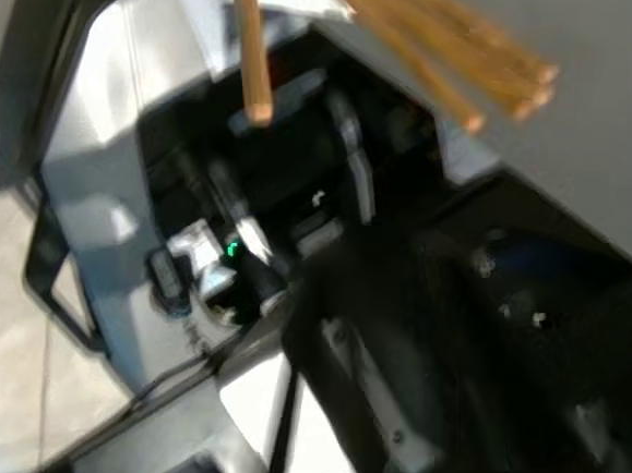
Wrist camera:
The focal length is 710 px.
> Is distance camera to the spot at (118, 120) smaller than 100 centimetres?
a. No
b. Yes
b.
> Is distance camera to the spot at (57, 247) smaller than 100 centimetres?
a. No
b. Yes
b.
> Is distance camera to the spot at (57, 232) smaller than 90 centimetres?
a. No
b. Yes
b.
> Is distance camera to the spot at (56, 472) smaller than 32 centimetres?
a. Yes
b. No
b.
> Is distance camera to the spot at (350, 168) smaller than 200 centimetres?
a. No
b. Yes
b.
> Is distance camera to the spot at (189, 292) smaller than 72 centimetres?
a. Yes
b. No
a.
